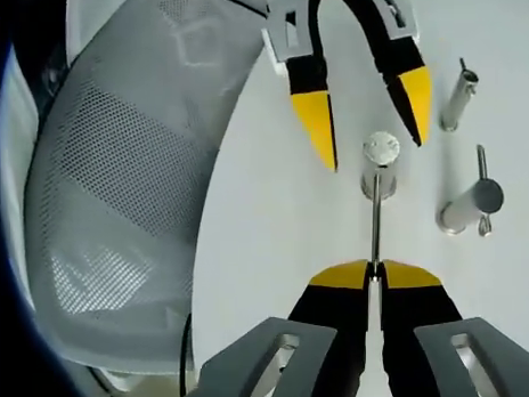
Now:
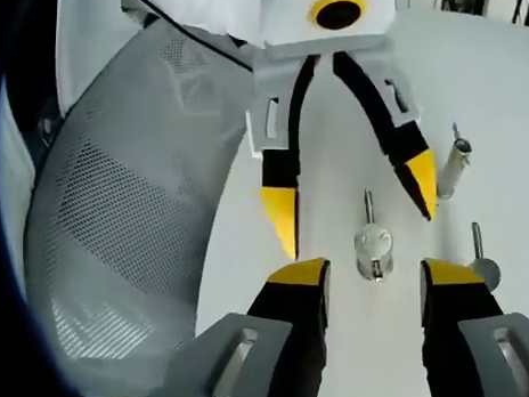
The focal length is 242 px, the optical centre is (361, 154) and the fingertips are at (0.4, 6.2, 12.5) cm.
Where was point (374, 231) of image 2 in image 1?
[383, 138]
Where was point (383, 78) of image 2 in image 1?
out of view
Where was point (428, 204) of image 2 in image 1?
[419, 125]
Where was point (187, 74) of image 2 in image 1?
[188, 28]
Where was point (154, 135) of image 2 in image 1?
[157, 84]
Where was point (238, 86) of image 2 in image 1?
[240, 36]
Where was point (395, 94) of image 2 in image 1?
[394, 13]
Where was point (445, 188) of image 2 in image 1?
[449, 121]
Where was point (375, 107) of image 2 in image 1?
[373, 24]
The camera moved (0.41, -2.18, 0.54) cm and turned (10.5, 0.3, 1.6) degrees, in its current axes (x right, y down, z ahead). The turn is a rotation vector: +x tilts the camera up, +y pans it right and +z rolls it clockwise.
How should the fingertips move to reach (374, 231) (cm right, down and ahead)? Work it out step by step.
Same point in image 1: (383, 138)
Lens distortion: small
Without the rotation = (383, 138) rotated by (-10.5, -0.3, -1.6) degrees = (382, 182)
Parallax in y = 182 − 231 = -49 px
Pixels from centre = 182 − 154 = 28 px
Depth = (focal length × move down − pixels from centre × move ahead) ÷ parallax = (242 × (-2.18) − 28 × 0.54) ÷ (-49) = (-527.56 − 15.12) ÷ (-49) = -542.68 ÷ (-49) = 11.1 cm
Right of the camera ≈ 0.6 cm
Down from the camera ≈ 3.7 cm
Offset = (right, down, depth) − fingertips = (0.6, 3.7, 11.1) − (0.4, 6.2, 12.5) = (0.2, -2.5, -1.4) cm
Is that point where the fingertips would close? no
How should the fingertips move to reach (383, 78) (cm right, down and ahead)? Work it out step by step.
Same point in image 1: out of view, so can't triangulate
Estimated depth ≈ 15.4 cm
Right of the camera ≈ 1.4 cm
Down from the camera ≈ -5.0 cm
Offset = (right, down, depth) − fingertips = (1.4, -5.0, 15.4) − (0.4, 6.2, 12.5) = (1.0, -11.2, 2.9) cm
Is that point where the fingertips would close? no
